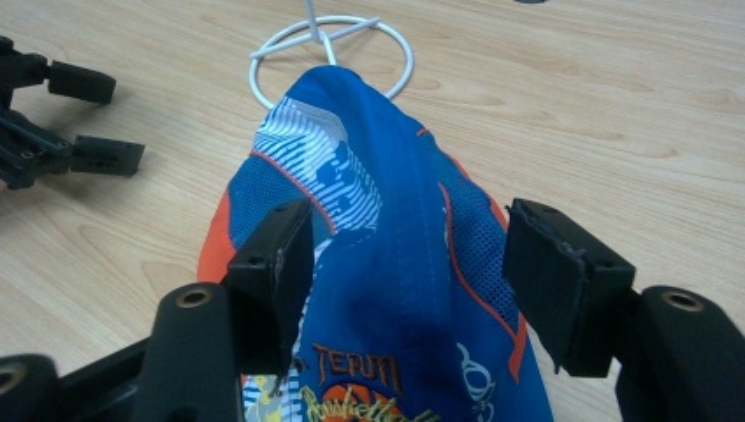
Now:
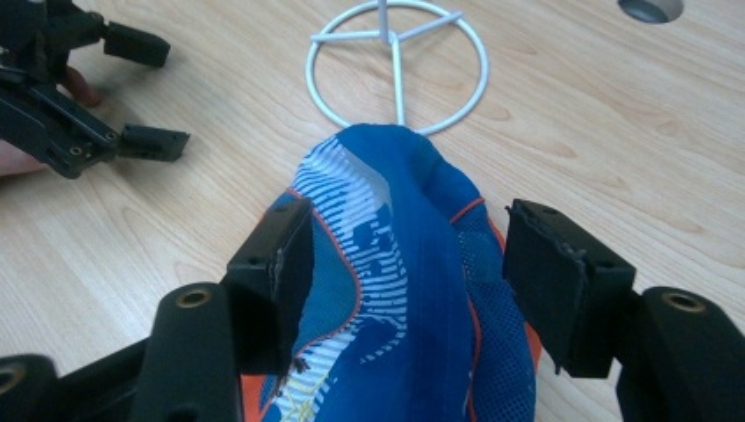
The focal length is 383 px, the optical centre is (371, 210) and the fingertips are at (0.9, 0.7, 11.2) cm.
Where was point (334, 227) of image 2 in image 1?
[298, 175]
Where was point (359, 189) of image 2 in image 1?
[316, 137]
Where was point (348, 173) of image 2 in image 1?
[303, 126]
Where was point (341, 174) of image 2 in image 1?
[297, 130]
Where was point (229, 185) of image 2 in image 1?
[190, 185]
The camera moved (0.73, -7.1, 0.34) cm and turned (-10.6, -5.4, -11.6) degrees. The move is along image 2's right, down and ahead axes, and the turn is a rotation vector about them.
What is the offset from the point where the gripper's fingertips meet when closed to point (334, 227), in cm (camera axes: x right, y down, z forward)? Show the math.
In image 1: (298, 175)
Lens distortion: small
Corrected for the turn = (298, 175) rotated by (10.6, 5.4, 11.6) degrees = (349, 92)
Disparity in y = 92 - 227 = -135 px
Pixels from centre = 92 - 210 = -118 px
Depth = (focal length * move down - pixels from centre * move ahead) / disparity = (383 * (-7.1) - (-118) * 0.34) / (-135) = (-2719.3 - (-40.12)) / (-135) = -2679.18 / (-135) = 19.8 cm
Right of the camera = (x - centre x) * depth / focal length = (334 - 371) * 19.8 / 383 = -1.9 cm
Down from the camera = (y - centre y) * depth / focal length = (227 - 210) * 19.8 / 383 = 0.9 cm
Offset = (right, down, depth) - fingertips = (-1.9, 0.9, 19.8) - (0.9, 0.7, 11.2) = (-2.8, 0.2, 8.6) cm
Would the fingertips close on that exact spot? no
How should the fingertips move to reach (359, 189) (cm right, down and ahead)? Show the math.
In image 1: (316, 137)
Lens distortion: small
Corrected for the turn = (316, 137) rotated by (10.6, 5.4, 11.6) degrees = (374, 55)
Disparity in y = 55 - 189 = -134 px
Pixels from centre = 55 - 210 = -155 px
Depth = (focal length * move down - pixels from centre * move ahead) / disparity = (383 * (-7.1) - (-155) * 0.34) / (-134) = (-2719.3 - (-52.7)) / (-134) = -2666.6 / (-134) = 19.9 cm
Right of the camera = (x - centre x) * depth / focal length = (359 - 371) * 19.9 / 383 = -0.6 cm
Down from the camera = (y - centre y) * depth / focal length = (189 - 210) * 19.9 / 383 = -1.1 cm
Offset = (right, down, depth) - fingertips = (-0.6, -1.1, 19.9) - (0.9, 0.7, 11.2) = (-1.5, -1.8, 8.7) cm
Would the fingertips close on that exact spot? no
